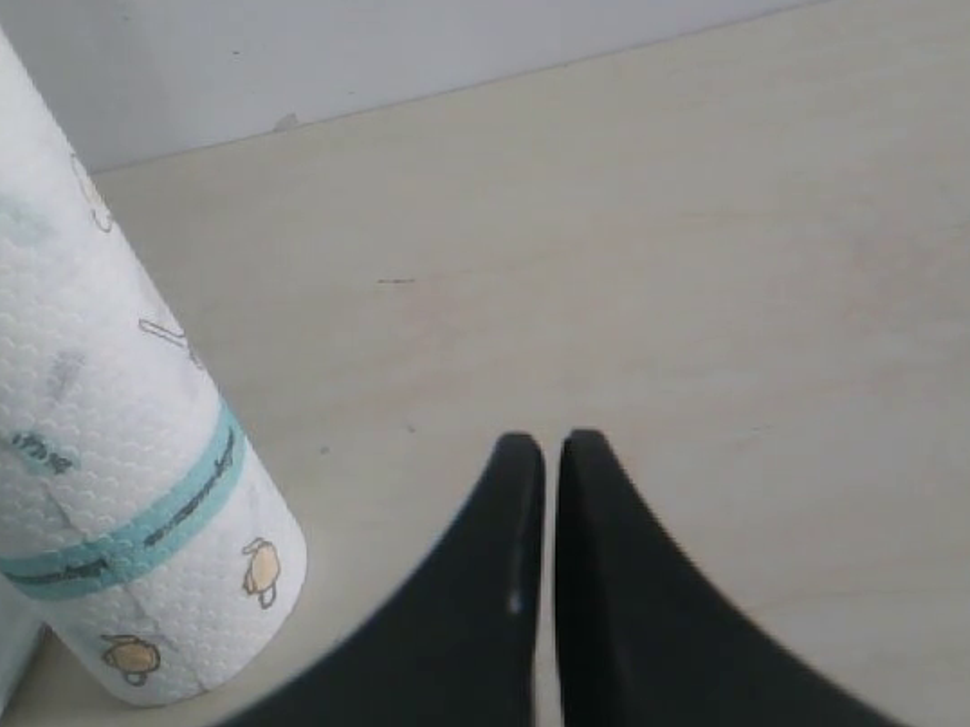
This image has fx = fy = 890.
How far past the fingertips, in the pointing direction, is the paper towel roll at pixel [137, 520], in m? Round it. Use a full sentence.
Ignoring sideways offset, the paper towel roll at pixel [137, 520] is ahead of the fingertips along the gripper's axis by 0.13 metres.
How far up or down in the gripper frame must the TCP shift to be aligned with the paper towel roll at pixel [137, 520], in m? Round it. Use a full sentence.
In the gripper frame, the vertical correction needed to align with the paper towel roll at pixel [137, 520] is 0.10 metres down.
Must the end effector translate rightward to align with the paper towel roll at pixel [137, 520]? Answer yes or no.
no
